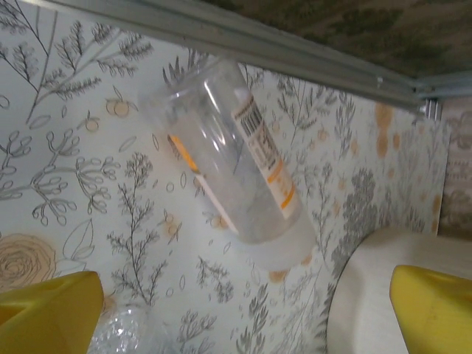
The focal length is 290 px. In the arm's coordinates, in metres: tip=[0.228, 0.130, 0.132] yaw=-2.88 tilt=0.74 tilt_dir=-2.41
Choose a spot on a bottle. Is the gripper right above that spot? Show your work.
Bottle: at (207, 110)
Spot straight below the gripper: (126, 211)
Error right in the picture ≈ 0.035 m
Error up in the picture ≈ 0.062 m
Picture right, in the arm's axes = (cos(yaw), sin(yaw)) = (cos(-2.88), sin(-2.88)) = (-0.966, -0.259)
Picture up, in the arm's axes = (-sin(yaw), cos(yaw)) = (0.259, -0.966)
Move = error right * picture right + error up * picture up = 0.035 * (-0.966, -0.259) + 0.062 * (0.259, -0.966) = (-0.018, -0.069) m
Goal = tip + move = (0.228, 0.130) + (-0.018, -0.069) = (0.210, 0.061) m
Length of the move = sqrt((-0.018)^2 + (-0.069)^2) = 0.071 m
Lined up (within 0.02 m)? 0.071 >= 0.02, so no
